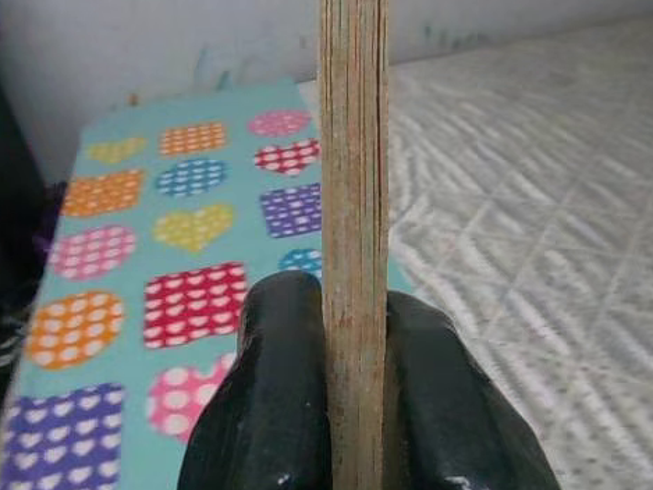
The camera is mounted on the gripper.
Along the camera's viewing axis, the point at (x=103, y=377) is 62.0 centimetres out.
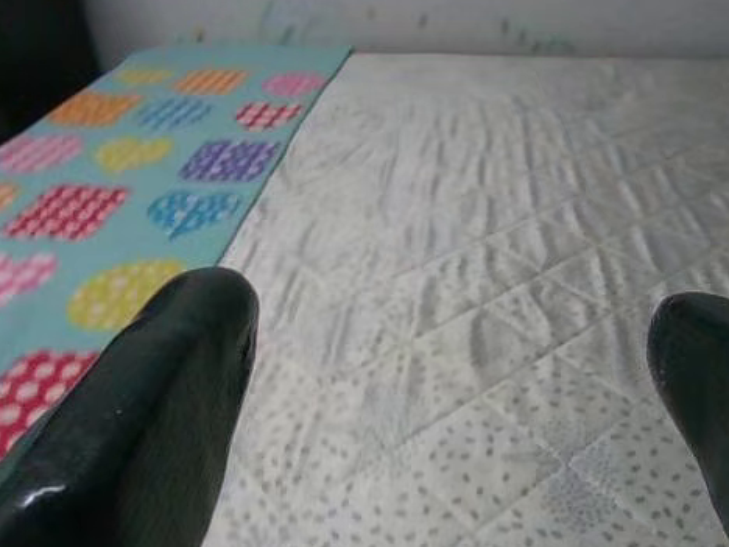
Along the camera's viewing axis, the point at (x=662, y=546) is 44.4 centimetres out.
